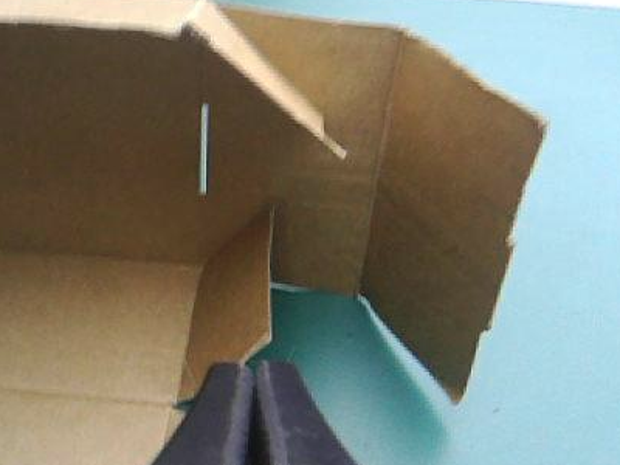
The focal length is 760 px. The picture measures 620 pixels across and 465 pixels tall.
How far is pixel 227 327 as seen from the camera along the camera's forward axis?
0.416 metres

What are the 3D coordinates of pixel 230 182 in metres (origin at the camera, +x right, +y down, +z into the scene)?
(-0.044, -0.028, 0.418)

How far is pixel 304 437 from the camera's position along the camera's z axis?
0.094m

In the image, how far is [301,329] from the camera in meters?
0.469

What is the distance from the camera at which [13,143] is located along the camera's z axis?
38.9 cm

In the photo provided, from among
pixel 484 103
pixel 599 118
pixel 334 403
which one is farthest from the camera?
pixel 599 118

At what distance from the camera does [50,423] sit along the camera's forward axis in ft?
1.342

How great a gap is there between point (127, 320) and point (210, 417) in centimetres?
37.1

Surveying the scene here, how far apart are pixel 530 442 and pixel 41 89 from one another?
1.040 feet

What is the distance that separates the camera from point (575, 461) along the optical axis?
1.407 feet

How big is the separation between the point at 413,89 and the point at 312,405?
29.2 cm

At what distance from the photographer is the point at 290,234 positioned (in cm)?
45.3

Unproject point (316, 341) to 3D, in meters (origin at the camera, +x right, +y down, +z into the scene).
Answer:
(0.004, 0.066, 0.465)

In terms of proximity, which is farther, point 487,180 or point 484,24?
point 484,24

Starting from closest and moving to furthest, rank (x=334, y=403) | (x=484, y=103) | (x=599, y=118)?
(x=484, y=103) < (x=334, y=403) < (x=599, y=118)

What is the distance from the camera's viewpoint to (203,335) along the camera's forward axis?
0.435 meters

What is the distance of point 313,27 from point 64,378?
0.779 feet

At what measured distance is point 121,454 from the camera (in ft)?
1.321

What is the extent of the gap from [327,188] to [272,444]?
33.4 centimetres

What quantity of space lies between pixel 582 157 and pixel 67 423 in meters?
0.399

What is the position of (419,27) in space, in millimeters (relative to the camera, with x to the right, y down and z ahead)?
(94, -179, 676)

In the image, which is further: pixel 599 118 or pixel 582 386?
pixel 599 118

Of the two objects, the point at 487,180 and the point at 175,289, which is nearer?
the point at 487,180
